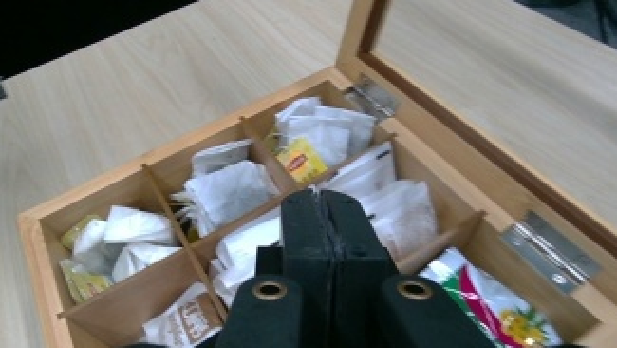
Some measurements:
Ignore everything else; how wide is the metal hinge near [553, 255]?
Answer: 19 millimeters
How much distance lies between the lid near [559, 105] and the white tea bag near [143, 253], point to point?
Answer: 360 millimeters
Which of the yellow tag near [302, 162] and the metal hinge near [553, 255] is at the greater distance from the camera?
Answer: the yellow tag
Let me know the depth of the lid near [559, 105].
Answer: 355 millimeters
